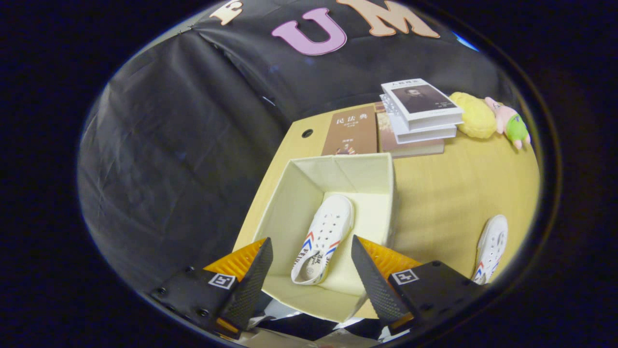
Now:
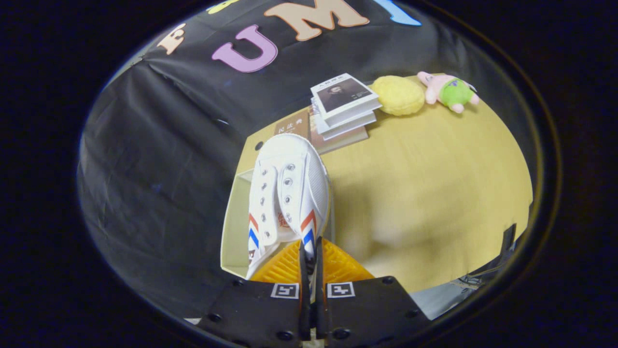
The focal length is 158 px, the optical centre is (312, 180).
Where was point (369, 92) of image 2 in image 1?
[453, 104]
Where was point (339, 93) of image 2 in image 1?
[419, 97]
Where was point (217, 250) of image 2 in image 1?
[231, 237]
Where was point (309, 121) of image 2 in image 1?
[376, 119]
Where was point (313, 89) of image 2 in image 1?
[384, 85]
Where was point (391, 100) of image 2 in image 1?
[472, 119]
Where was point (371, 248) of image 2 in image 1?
hidden
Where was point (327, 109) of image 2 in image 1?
[409, 110]
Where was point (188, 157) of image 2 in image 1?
[223, 130]
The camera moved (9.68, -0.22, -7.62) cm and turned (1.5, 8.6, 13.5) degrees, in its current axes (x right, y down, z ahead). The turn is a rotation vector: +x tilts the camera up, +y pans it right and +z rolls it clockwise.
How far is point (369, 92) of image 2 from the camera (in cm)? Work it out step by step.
Same point in image 1: (453, 104)
Lens distortion: too large to triangulate
Depth ~ 36.1 cm
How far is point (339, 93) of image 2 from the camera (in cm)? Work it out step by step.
Same point in image 1: (419, 97)
Lens distortion: too large to triangulate
Depth ~ 42.5 cm
